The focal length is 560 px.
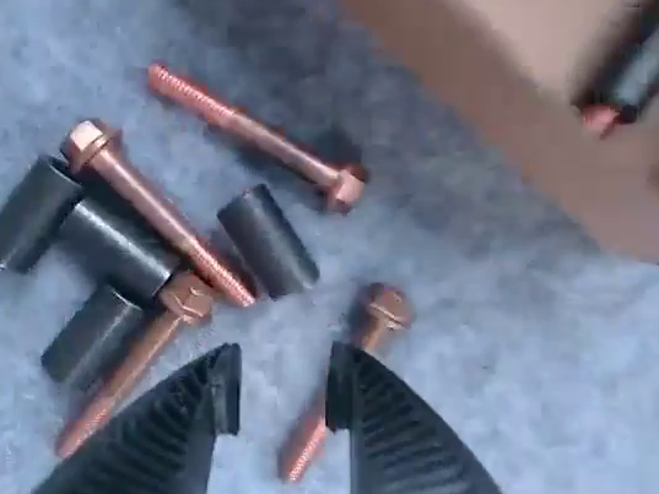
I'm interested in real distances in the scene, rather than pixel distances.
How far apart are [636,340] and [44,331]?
0.660 feet

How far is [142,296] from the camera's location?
16.7 cm

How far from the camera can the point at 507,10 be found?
0.18 meters

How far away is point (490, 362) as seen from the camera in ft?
0.64

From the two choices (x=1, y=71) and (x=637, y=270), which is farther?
(x=637, y=270)

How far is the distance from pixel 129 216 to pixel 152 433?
0.279 ft

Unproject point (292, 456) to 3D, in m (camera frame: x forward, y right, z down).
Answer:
(0.187, -0.012, 0.071)

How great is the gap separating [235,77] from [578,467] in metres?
0.18

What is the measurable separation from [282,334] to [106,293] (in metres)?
0.06

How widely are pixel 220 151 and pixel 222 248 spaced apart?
31 mm

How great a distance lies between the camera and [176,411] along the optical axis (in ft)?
0.34

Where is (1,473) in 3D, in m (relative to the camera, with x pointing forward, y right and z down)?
(0.182, -0.111, 0.077)

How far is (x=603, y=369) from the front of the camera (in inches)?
7.90

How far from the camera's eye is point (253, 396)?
18.9 cm

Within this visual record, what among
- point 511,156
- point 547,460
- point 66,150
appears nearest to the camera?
point 66,150

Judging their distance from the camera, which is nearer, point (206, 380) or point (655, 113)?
point (206, 380)

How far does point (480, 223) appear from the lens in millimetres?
190

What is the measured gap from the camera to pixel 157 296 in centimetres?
16.7

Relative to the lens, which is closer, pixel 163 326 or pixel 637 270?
pixel 163 326

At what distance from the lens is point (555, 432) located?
20.2 centimetres

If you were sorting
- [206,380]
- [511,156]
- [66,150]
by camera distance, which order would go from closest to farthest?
[206,380] < [66,150] < [511,156]

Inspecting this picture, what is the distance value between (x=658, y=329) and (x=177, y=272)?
0.542 ft

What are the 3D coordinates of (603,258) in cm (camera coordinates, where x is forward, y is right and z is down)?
(19.6, 9.3, 0.4)
